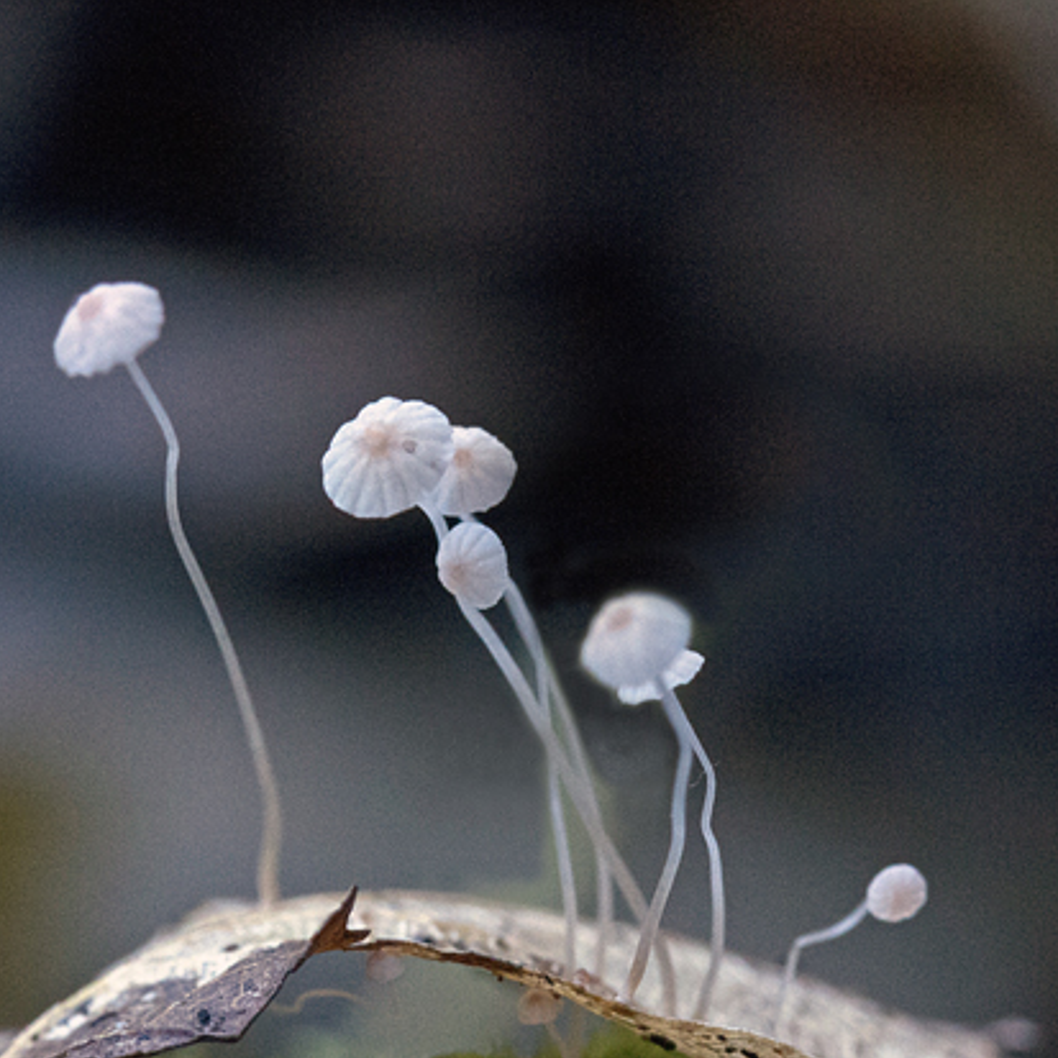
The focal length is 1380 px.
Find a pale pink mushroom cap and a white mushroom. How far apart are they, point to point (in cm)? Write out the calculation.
Pale pink mushroom cap: pixel (385, 457), depth ≈ 5.4 cm
White mushroom: pixel (108, 349), depth ≈ 6.0 cm
Difference in the image plane ≈ 1.3 cm
Depth difference = 6.0 − 5.4 = 0.6 cm
Straight-line distance = √(difference in the image plane² + depth difference²) = √(1.3² + 0.6²) = 1.4 cm
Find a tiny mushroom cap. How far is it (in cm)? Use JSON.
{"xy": [639, 646], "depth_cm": 4.8}
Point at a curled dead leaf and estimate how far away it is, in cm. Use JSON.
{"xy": [529, 954], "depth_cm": 5.9}
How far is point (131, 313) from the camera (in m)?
0.060
